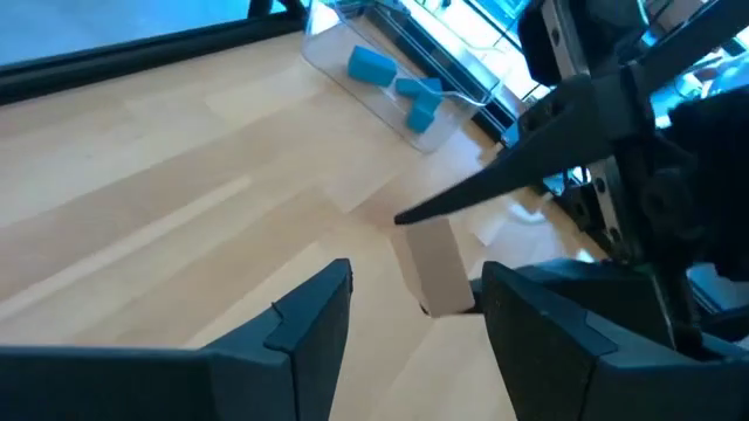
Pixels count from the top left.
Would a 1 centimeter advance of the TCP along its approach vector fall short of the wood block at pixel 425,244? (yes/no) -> yes
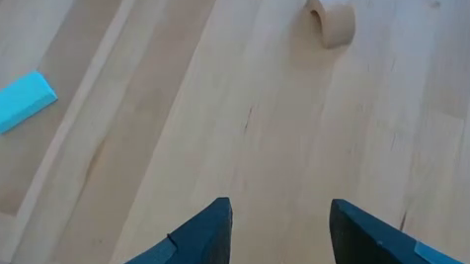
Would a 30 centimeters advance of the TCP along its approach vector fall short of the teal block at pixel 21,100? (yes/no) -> no
